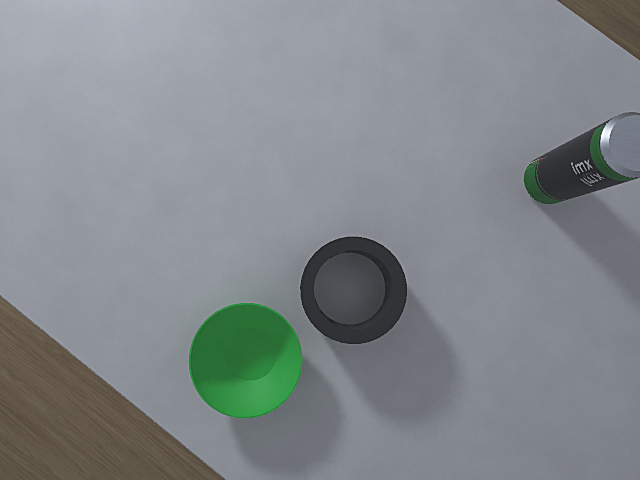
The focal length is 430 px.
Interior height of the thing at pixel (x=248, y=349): 32 mm
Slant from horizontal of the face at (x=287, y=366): 45 degrees
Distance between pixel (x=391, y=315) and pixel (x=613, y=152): 225 mm
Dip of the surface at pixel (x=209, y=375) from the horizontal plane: 48 degrees
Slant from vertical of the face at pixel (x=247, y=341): 90 degrees
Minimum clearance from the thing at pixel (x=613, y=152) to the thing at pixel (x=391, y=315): 167 mm
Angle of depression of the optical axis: 85 degrees
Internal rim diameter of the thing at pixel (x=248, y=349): 106 mm
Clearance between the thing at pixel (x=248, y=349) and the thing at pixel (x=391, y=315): 18 mm
